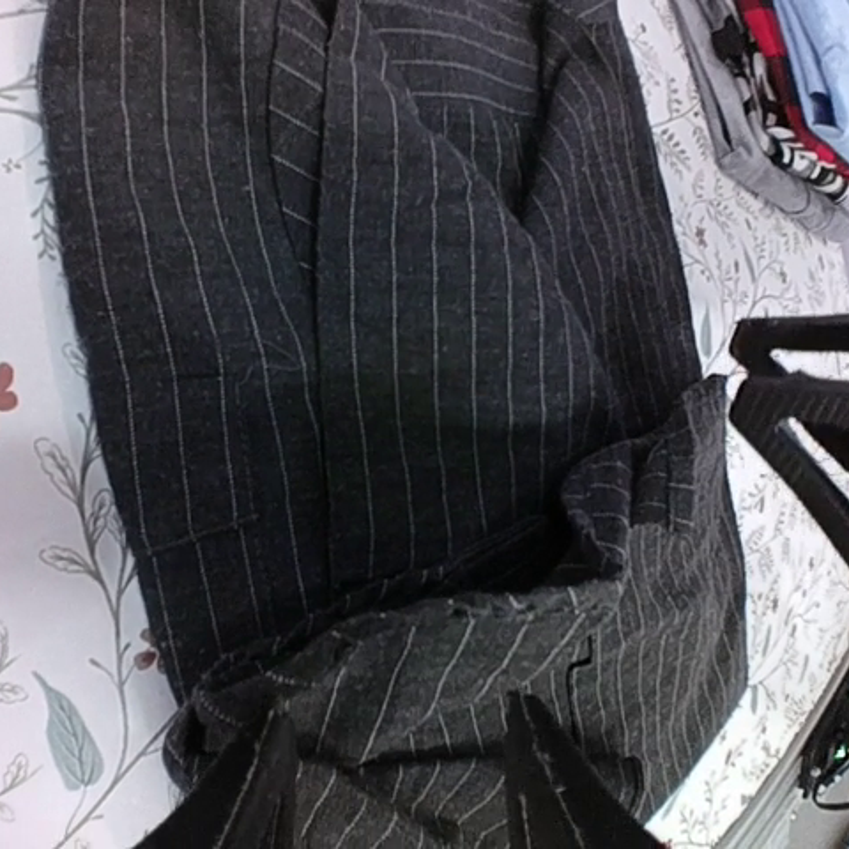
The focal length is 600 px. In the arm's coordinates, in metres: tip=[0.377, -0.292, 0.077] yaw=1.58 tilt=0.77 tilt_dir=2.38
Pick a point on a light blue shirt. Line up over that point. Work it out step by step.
Light blue shirt: pixel (842, 69)
Spot straight below the gripper: (271, 639)
Gap right in the image ≈ 0.308 m
Gap up in the image ≈ 0.276 m
Image right, in the arm's axes = (cos(yaw), sin(yaw)) = (cos(1.58), sin(1.58)) = (-0.009, 1.000)
Image up, in the arm's axes = (-sin(yaw), cos(yaw)) = (-1.000, -0.009)
Move = gap right * image right + gap up * image up = 0.308 * (-0.009, 1.000) + 0.276 * (-1.000, -0.009) = (-0.279, 0.306) m
Goal = tip + move = (0.377, -0.292) + (-0.279, 0.306) = (0.098, 0.014) m
Length of the move = sqrt((-0.279)^2 + 0.306^2) = 0.414 m
Lined up before moving (within 0.02 m)? 0.414 >= 0.02, so no
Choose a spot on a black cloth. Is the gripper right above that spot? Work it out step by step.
Black cloth: pixel (372, 260)
Spot straight below the gripper: (271, 639)
Gap right in the image ≈ 0.030 m
Gap up in the image ≈ 0.101 m
Image right, in the arm's axes = (cos(yaw), sin(yaw)) = (cos(1.58), sin(1.58)) = (-0.009, 1.000)
Image up, in the arm's axes = (-sin(yaw), cos(yaw)) = (-1.000, -0.009)
Move = gap right * image right + gap up * image up = 0.030 * (-0.009, 1.000) + 0.101 * (-1.000, -0.009) = (-0.101, 0.029) m
Goal = tip + move = (0.377, -0.292) + (-0.101, 0.029) = (0.276, -0.263) m
Length of the move = sqrt((-0.101)^2 + 0.029^2) = 0.105 m
Lined up (within 0.02 m)? 0.105 >= 0.02, so no
